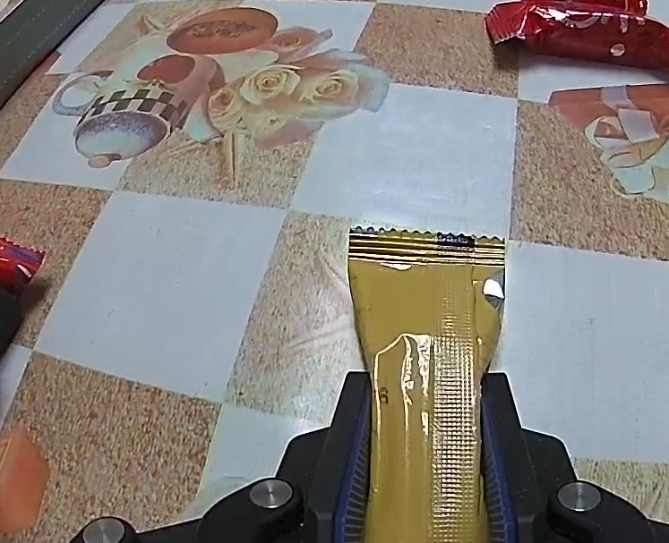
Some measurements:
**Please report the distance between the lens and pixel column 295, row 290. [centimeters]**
14.9 centimeters

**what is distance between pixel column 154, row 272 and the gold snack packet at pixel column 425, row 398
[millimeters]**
89 millimeters

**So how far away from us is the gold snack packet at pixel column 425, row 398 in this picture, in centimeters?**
11.0 centimeters

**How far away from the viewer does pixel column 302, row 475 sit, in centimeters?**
8.8 centimeters

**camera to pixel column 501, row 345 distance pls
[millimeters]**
133 millimeters

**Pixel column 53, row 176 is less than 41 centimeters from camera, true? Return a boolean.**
True

